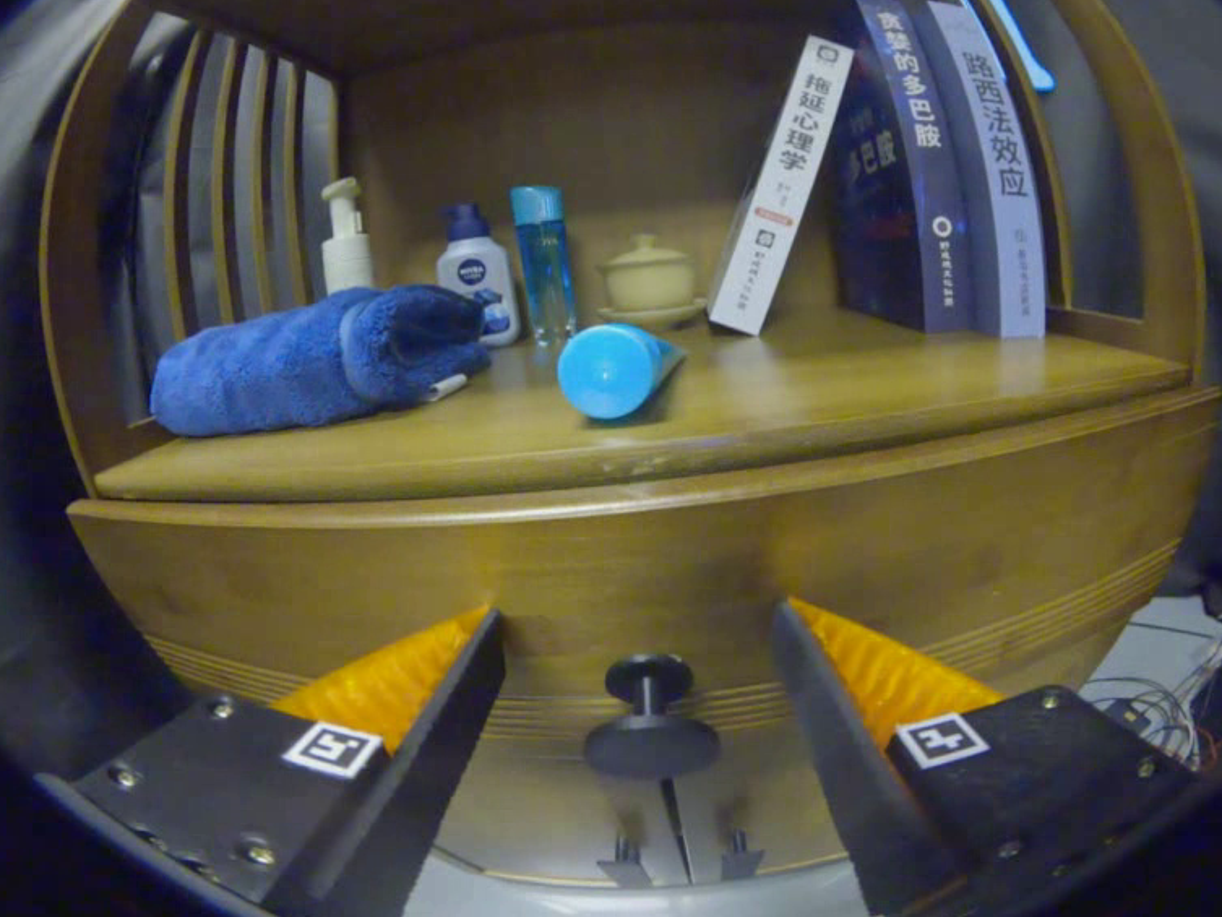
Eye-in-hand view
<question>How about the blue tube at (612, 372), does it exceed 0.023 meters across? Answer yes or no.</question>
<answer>yes</answer>
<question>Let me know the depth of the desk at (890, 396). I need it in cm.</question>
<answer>~17.0 centimeters</answer>
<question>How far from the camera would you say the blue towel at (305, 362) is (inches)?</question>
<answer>~7.9 inches</answer>
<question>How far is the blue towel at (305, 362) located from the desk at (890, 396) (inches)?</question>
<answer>~9.3 inches</answer>
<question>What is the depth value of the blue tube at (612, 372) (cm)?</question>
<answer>~16.9 centimeters</answer>
